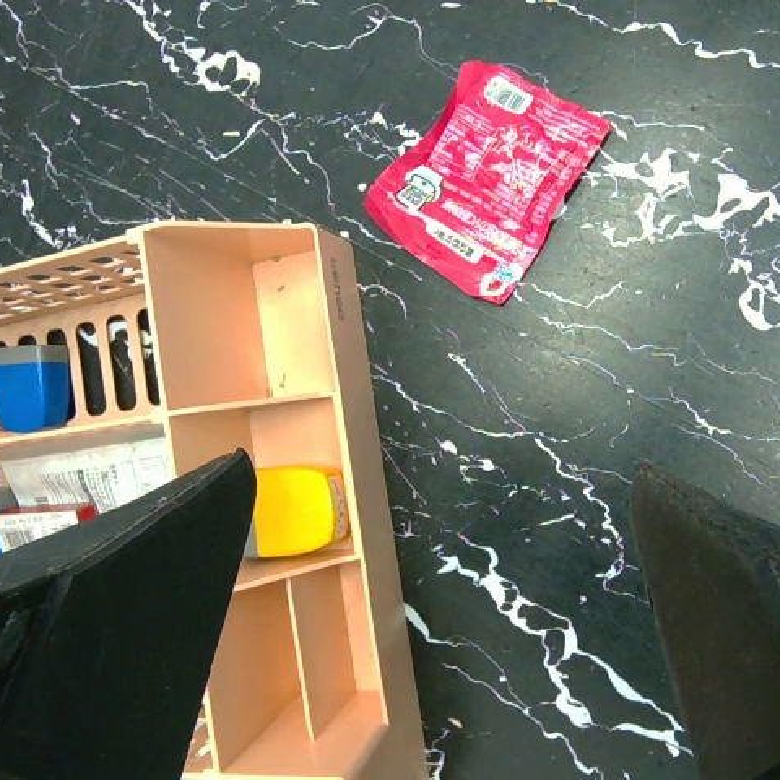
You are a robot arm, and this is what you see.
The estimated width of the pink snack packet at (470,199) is 8 cm.
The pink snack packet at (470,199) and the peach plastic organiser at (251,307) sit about 13 cm from each other.
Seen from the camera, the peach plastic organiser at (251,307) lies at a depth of 35 cm.
